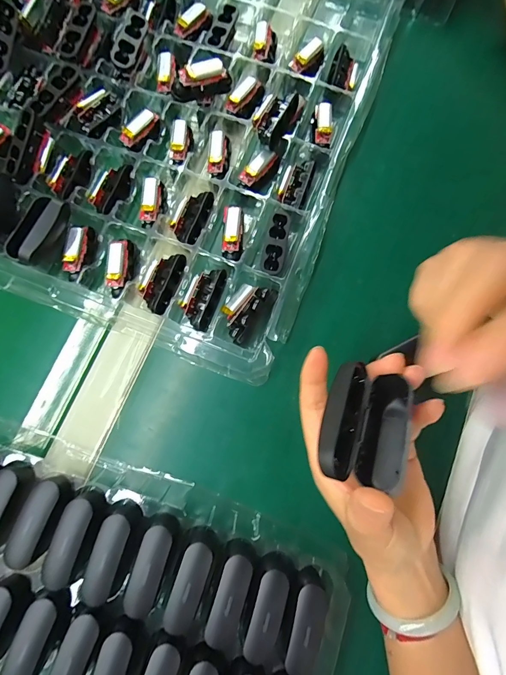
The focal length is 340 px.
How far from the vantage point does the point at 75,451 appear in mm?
295

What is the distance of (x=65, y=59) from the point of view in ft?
1.12

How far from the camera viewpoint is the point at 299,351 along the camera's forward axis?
330 mm

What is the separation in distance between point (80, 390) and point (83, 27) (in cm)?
36.0

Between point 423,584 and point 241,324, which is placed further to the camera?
point 241,324

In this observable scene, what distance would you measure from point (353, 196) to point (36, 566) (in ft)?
1.44

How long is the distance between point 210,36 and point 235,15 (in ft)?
0.13

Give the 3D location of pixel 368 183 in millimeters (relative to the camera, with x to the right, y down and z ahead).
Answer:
(126, -167, 368)

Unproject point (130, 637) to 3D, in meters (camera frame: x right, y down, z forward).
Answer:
(-0.089, 0.218, 0.245)

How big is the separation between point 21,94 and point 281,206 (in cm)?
29.8

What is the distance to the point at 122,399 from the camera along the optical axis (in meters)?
0.31

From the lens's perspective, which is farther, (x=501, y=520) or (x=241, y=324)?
(x=241, y=324)

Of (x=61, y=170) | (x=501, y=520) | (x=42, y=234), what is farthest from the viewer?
(x=61, y=170)

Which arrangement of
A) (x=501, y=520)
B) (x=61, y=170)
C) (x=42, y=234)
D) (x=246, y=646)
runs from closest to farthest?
(x=501, y=520) < (x=246, y=646) < (x=42, y=234) < (x=61, y=170)

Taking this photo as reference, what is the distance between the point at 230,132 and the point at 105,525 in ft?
1.24

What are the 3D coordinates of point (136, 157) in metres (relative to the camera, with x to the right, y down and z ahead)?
(-0.113, -0.174, 0.327)

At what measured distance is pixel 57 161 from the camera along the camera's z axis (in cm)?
34.1

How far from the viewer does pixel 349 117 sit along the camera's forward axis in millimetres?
332

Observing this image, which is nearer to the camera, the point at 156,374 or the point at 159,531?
the point at 159,531

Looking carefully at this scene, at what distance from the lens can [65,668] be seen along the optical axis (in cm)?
23.2

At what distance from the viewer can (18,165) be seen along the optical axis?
0.31 metres

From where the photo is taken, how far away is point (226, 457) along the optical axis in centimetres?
30.5

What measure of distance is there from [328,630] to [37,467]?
0.28 m
